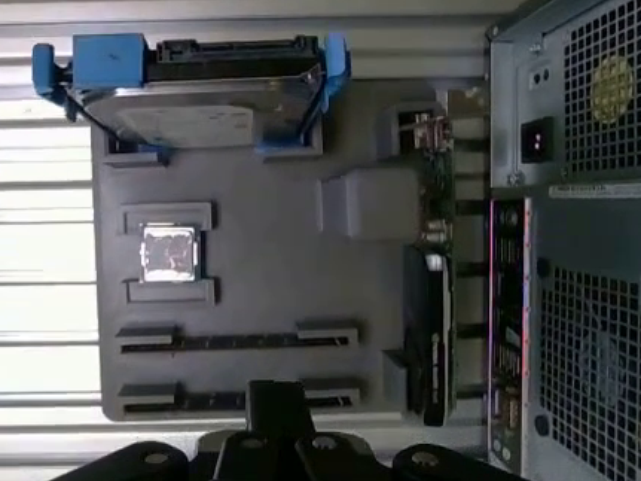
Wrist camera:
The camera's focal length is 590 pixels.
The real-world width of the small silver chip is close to 4 centimetres.
